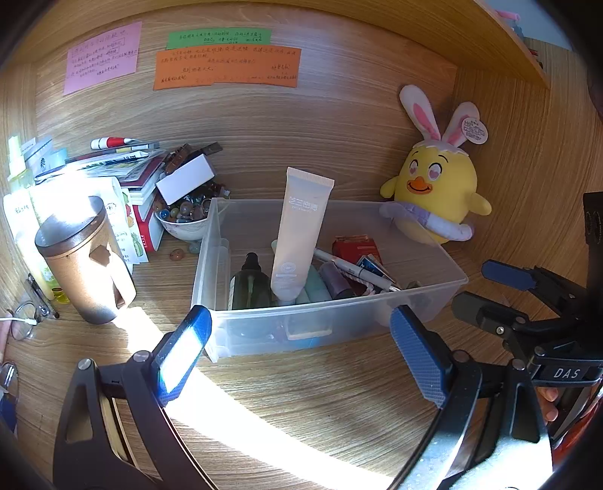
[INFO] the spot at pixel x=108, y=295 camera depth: 16.3cm
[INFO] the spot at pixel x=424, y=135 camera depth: 34.9cm
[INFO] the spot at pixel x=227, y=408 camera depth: 14.7cm
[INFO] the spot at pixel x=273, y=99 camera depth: 28.7cm
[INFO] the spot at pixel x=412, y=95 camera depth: 30.0cm
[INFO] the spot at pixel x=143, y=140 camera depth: 26.1cm
